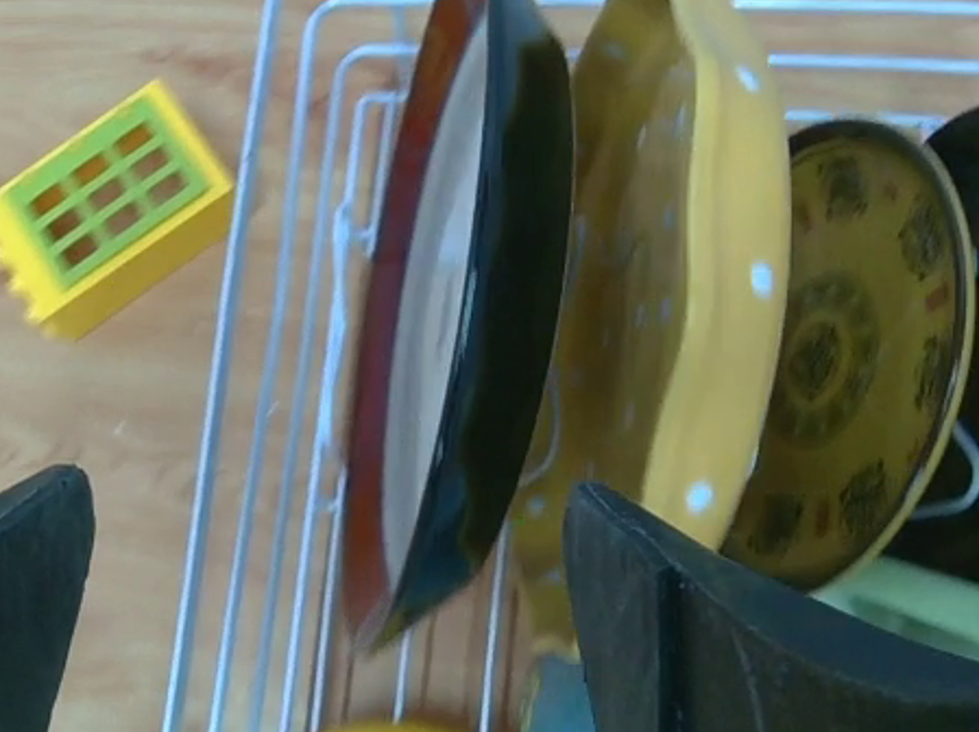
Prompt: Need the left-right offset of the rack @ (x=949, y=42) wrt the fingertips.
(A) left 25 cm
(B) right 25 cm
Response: (B) right 25 cm

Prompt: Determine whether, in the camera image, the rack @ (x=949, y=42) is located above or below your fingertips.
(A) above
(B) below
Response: (A) above

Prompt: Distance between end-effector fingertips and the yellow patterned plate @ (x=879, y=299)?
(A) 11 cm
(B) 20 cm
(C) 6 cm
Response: (B) 20 cm

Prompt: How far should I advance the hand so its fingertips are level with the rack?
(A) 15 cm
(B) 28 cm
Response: (B) 28 cm

